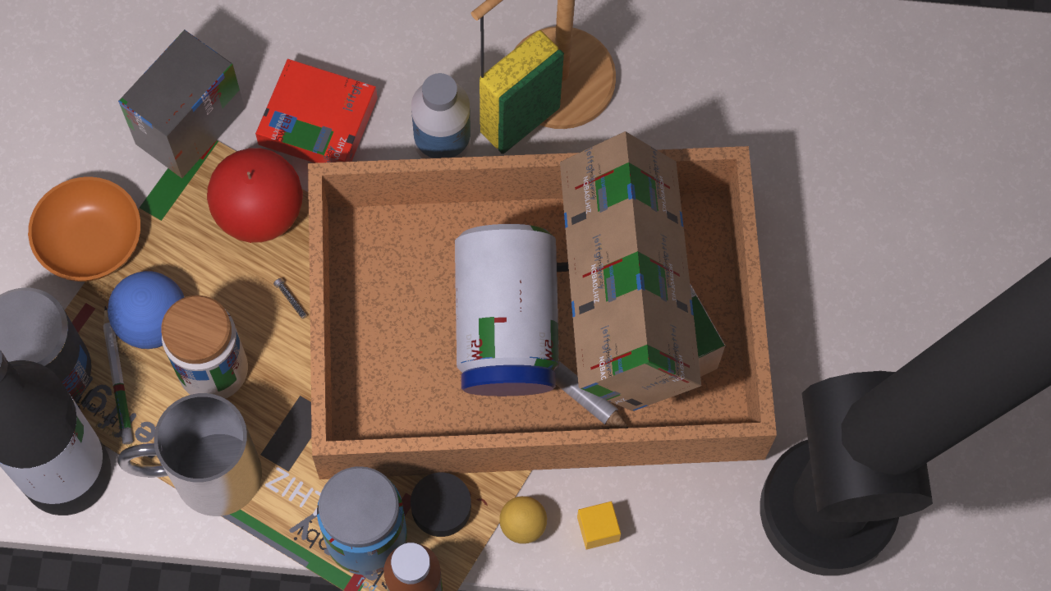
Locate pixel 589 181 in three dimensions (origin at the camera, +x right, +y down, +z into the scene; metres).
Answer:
(0.053, -0.094, 1.654)

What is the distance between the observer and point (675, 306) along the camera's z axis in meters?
1.613

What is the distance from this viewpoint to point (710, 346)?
1671 millimetres

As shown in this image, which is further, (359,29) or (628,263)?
(359,29)

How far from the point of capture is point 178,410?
1.614 metres

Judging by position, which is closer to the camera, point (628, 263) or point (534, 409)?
point (628, 263)

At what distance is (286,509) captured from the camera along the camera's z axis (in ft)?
5.529

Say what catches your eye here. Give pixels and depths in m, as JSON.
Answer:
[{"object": "jar", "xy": [204, 346], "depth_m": 1.614}, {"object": "cube", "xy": [598, 525], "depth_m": 1.657}]

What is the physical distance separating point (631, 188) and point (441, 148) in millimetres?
217

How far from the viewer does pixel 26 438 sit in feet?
4.906

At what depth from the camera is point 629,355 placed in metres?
1.568

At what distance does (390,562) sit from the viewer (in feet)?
5.188

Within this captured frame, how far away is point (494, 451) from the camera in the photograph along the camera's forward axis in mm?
1638

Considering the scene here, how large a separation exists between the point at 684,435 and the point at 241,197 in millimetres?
427

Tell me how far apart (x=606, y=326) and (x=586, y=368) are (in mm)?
37

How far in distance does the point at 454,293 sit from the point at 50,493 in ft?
1.265

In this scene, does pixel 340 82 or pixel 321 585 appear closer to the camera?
pixel 340 82

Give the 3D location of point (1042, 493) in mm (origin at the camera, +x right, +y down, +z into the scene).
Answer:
(441, 169, 1702)
